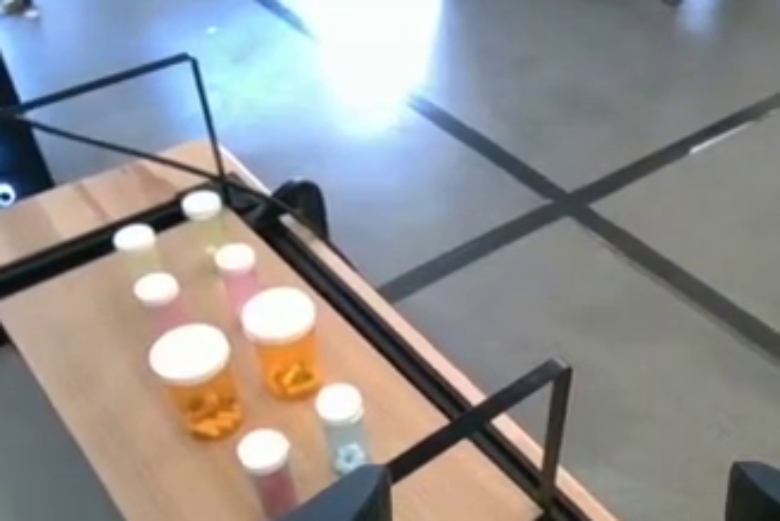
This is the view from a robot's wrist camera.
Operator: Fingertips to the white cap seen at (189, 353): how far, in cm? No need to be exact. Tell me briefly.
Robot: Around 40 centimeters, I'd say.
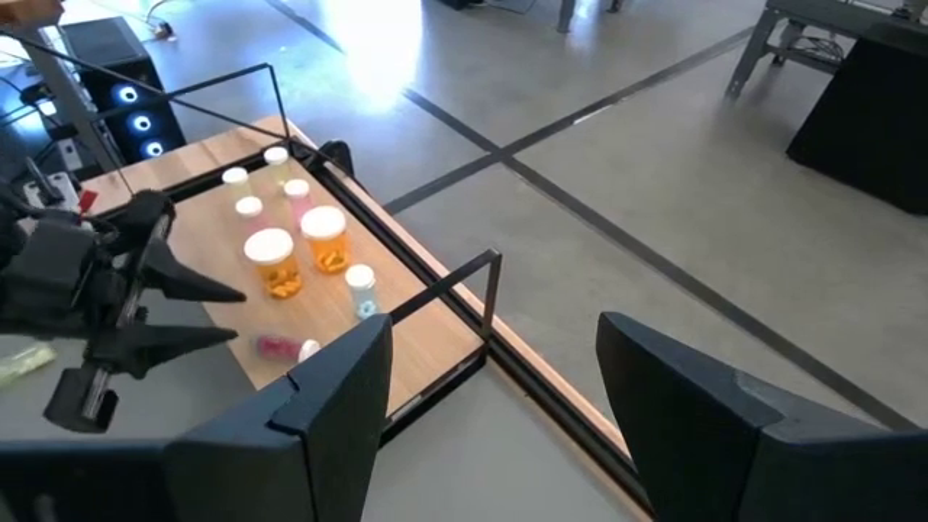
Operator: Fingertips to the white cap seen at (324, 219): how far, in cm? No need to be exact. Tell me briefly.
Robot: Around 41 centimeters, I'd say.
